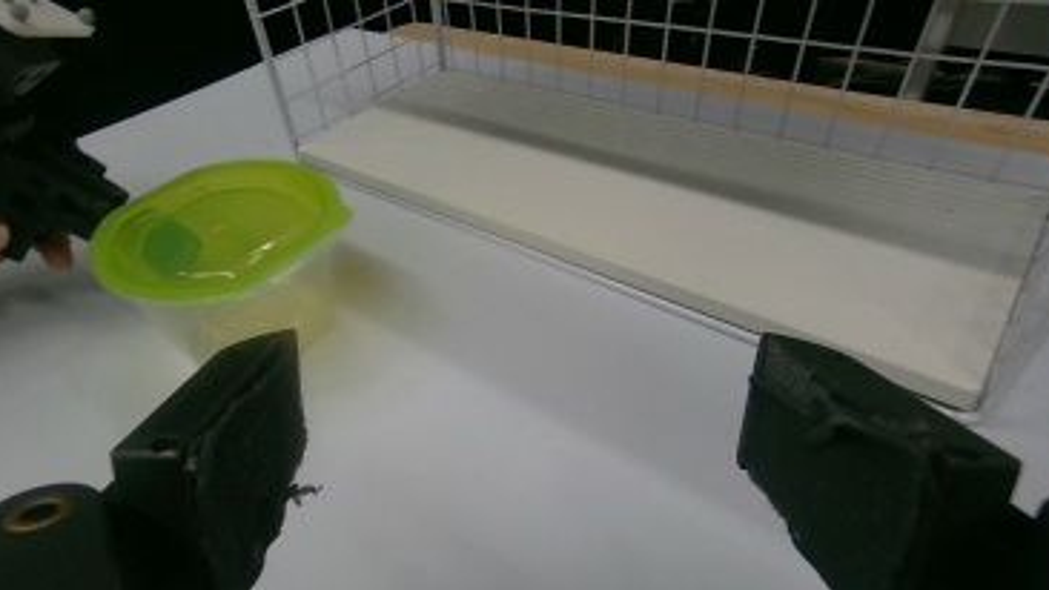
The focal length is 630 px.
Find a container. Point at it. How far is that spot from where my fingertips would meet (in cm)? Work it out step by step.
Where the fingertips would meet: at (509, 379), depth ≈ 11.2 cm
Container: at (210, 250), depth ≈ 29.0 cm
Ahead = object depth - fingertip depth = 29.0 - 11.2 = 17.8 cm
Right of the fingertips ≈ -12.5 cm
Down from the fingertips ≈ -5.0 cm
Straight-line distance = sqrt(ahead^2 + right^2 + down^2) = sqrt(17.8^2 + (-12.5)^2 + (-5.0)^2) = 22.3 cm
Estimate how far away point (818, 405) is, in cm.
7.9
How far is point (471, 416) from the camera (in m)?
0.255
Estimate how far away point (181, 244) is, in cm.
28.4
